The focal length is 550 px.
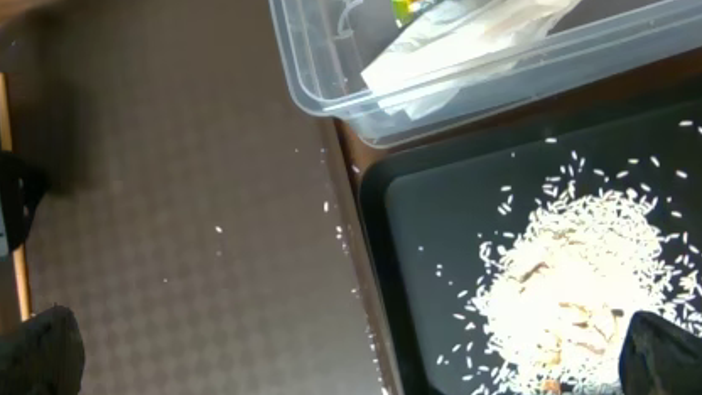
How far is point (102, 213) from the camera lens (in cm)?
42.9

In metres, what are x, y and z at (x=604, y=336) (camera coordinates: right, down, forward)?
(0.154, 0.084, 0.340)

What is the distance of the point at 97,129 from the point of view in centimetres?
43.7

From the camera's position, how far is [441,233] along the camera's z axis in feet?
1.211

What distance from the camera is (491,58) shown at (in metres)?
0.262

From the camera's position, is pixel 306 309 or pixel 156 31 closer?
pixel 306 309

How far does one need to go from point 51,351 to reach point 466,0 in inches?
12.93

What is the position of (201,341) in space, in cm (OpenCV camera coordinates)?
(-10.8, 10.3, 40.1)

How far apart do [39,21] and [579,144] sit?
448mm

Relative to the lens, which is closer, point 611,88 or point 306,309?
point 611,88

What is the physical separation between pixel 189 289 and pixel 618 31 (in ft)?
1.061

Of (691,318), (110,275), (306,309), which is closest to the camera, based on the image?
(691,318)

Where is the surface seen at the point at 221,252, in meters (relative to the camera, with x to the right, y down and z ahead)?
(-0.094, 0.040, 0.403)

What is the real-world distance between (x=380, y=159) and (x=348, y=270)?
0.079m

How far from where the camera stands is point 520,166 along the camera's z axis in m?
0.361

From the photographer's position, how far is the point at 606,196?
0.347m

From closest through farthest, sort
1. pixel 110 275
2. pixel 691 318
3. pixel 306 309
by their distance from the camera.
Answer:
pixel 691 318 → pixel 306 309 → pixel 110 275

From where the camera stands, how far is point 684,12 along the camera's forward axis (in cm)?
25.3

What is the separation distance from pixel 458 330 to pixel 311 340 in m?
0.099

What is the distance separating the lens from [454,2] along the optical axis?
0.355 meters

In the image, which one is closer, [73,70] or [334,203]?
[334,203]

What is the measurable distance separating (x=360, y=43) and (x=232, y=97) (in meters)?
0.106

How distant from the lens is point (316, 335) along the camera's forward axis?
38.2 centimetres
